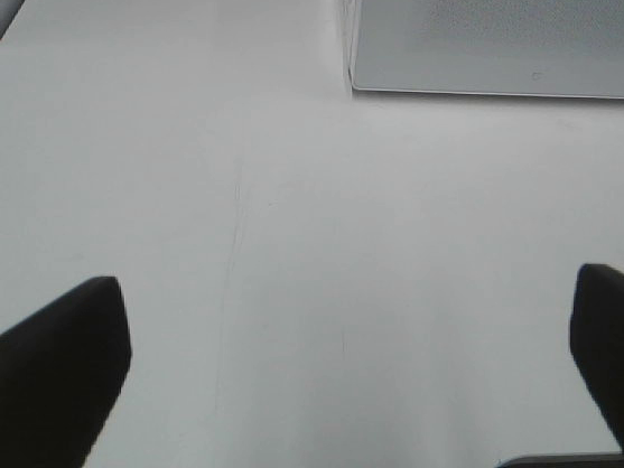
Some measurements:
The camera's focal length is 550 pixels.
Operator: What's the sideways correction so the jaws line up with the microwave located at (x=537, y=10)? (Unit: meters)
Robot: Right by 0.161 meters
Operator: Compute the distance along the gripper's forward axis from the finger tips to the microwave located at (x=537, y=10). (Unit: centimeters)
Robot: 39.4 centimeters
